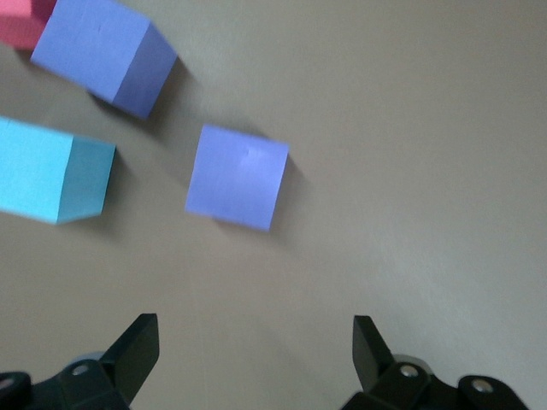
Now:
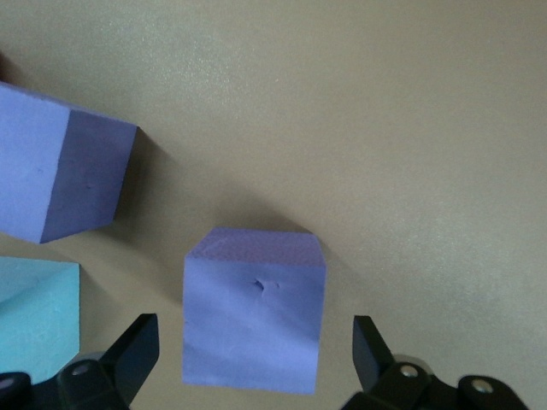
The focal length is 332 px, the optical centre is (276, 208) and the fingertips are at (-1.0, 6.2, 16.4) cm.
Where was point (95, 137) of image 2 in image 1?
[156, 48]
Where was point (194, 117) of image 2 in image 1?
[218, 55]
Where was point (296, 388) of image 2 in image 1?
[258, 222]
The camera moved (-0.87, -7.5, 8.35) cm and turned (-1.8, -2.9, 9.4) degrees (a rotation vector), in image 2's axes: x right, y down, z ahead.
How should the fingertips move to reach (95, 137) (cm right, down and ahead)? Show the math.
Same point in image 1: (156, 48)
Lens distortion: small
Corrected for the turn = (156, 48) rotated by (1.8, 2.9, -9.4) degrees = (148, 59)
Shift in y = 59 - 137 = -78 px
Pixels from centre = 59 - 208 = -149 px
Depth = (focal length × move down - pixels from centre × move ahead) / shift = (332 × (-7.5) - (-149) × 8.35) / (-78) = (-2490 - (-1244.15)) / (-78) = -1245.85 / (-78) = 16.0 cm
Right of the camera = (x - centre x) × depth / focal length = (95 - 276) × 16.0 / 332 = -8.7 cm
Down from the camera = (y - centre y) × depth / focal length = (137 - 208) × 16.0 / 332 = -3.4 cm
Offset = (right, down, depth) - fingertips = (-8.7, -3.4, 16.0) - (-1.0, 6.2, 16.4) = (-7.7, -9.6, -0.4) cm
If I closed now, would that point be between the fingertips? no
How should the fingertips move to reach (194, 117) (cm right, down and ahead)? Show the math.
Same point in image 1: (218, 55)
Lens distortion: small
Corrected for the turn = (218, 55) rotated by (1.8, 2.9, -9.4) degrees = (209, 54)
Shift in y = 54 - 117 = -63 px
Pixels from centre = 54 - 208 = -154 px
Depth = (focal length × move down - pixels from centre × move ahead) / shift = (332 × (-7.5) - (-154) × 8.35) / (-63) = (-2490 - (-1285.9)) / (-63) = -1204.1 / (-63) = 19.1 cm
Right of the camera = (x - centre x) × depth / focal length = (194 - 276) × 19.1 / 332 = -4.7 cm
Down from the camera = (y - centre y) × depth / focal length = (117 - 208) × 19.1 / 332 = -5.2 cm
Offset = (right, down, depth) - fingertips = (-4.7, -5.2, 19.1) - (-1.0, 6.2, 16.4) = (-3.7, -11.4, 2.7) cm
If I closed now, would that point be between the fingertips? no
